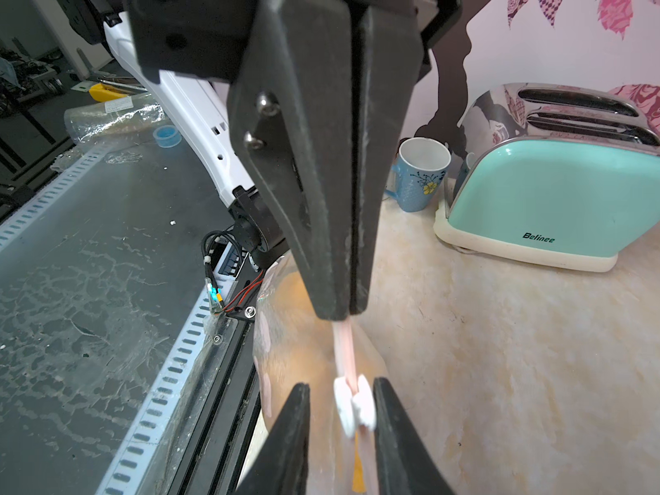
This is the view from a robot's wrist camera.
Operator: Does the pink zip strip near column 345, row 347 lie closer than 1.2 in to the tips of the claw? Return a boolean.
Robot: True
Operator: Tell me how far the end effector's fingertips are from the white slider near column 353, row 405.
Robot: 1.2 cm
